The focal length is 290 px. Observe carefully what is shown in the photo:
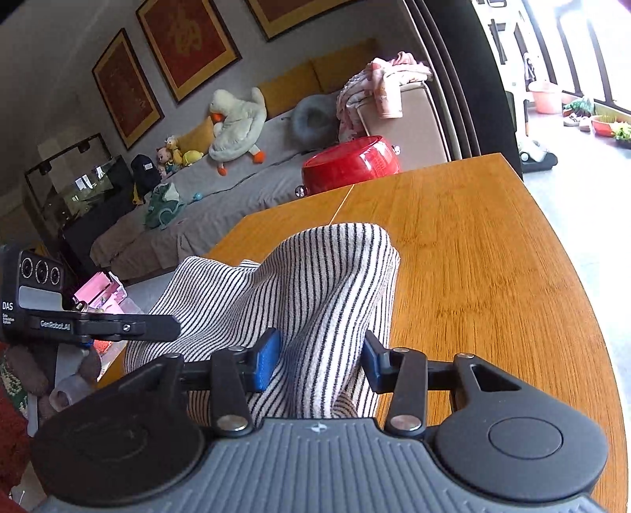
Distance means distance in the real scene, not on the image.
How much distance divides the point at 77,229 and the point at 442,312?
2.808m

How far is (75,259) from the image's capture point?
1.921m

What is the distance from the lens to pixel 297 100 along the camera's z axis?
157.1 centimetres

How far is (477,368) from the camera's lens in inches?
3.16

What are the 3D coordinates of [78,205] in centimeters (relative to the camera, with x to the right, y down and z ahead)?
(-240.3, -62.3, 216.5)

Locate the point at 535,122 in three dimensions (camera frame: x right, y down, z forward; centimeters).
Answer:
(211.4, -142.3, 202.6)

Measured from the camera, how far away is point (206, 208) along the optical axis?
154.9 cm

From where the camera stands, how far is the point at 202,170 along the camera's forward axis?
1.934m

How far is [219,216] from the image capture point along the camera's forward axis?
51.67 inches

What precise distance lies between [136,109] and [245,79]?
124.2cm

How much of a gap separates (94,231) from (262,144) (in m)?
1.762

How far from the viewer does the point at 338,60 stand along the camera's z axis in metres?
1.385

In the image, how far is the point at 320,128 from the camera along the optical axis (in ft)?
4.664

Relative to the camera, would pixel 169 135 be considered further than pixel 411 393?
Yes

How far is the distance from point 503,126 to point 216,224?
1470 millimetres

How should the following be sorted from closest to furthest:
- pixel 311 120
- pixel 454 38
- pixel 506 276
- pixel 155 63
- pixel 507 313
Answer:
pixel 507 313, pixel 506 276, pixel 454 38, pixel 311 120, pixel 155 63

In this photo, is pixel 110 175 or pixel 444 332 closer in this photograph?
pixel 444 332

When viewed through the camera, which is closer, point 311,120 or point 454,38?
point 454,38

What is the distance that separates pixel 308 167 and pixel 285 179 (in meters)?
0.528

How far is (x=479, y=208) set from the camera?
0.941 feet

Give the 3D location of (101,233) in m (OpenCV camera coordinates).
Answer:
(-1.958, -0.310, 2.122)

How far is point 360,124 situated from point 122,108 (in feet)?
8.320

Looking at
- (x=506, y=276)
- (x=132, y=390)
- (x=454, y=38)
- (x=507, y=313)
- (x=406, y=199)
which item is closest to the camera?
(x=132, y=390)
